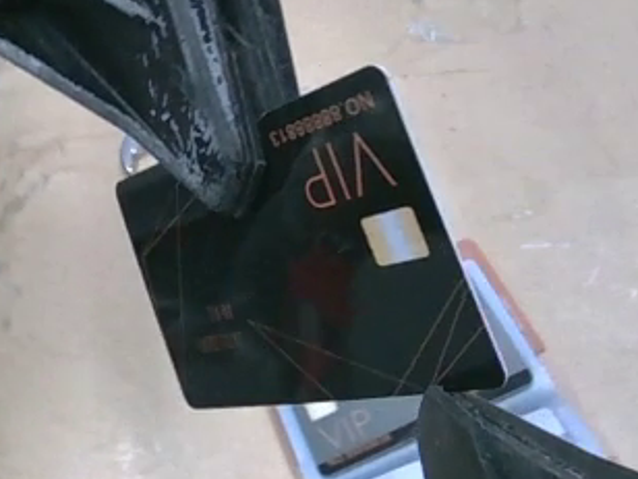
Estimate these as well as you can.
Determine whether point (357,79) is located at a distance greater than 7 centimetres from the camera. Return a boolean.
true
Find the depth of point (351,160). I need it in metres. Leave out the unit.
0.15
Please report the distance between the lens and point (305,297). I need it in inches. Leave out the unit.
6
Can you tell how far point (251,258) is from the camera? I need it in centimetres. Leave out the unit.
17
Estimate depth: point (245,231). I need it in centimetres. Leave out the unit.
17
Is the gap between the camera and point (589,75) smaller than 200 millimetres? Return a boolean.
false
